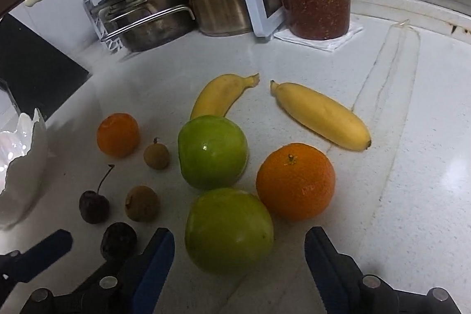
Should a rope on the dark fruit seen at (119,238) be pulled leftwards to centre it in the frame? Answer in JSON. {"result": "no"}
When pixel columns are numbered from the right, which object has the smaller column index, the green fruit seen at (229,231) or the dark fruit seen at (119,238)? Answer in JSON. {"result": "the green fruit"}
